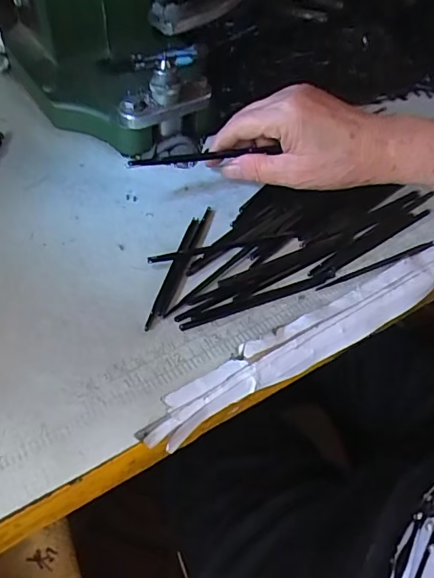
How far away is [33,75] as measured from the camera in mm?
396

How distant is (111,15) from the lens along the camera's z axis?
0.37 m

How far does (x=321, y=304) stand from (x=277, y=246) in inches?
2.04

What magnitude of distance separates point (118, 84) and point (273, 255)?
20.4cm

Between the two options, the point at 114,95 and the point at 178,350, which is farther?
the point at 114,95

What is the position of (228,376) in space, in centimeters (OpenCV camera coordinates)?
(0.6, 4.8, 26.2)

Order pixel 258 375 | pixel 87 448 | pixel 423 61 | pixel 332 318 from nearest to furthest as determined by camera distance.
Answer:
pixel 87 448, pixel 258 375, pixel 332 318, pixel 423 61

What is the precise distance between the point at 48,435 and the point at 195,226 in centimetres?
16.9

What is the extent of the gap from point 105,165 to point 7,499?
24.4 centimetres

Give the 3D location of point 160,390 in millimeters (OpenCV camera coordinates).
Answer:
(-31, 56, 260)

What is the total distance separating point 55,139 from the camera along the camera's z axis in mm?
384

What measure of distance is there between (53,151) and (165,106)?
94 mm

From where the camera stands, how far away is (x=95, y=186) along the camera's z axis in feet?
1.16

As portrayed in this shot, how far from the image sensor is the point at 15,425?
0.24m

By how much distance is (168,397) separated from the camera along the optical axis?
258 mm

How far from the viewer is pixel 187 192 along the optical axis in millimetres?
357

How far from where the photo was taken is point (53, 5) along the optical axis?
37.1 centimetres

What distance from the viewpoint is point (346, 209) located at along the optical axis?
35.6 cm

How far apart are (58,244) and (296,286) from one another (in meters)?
0.16

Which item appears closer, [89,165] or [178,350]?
[178,350]

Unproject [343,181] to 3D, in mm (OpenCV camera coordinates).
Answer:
(88, -75, 340)

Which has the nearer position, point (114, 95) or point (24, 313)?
point (24, 313)

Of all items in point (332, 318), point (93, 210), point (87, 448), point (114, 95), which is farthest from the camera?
point (114, 95)
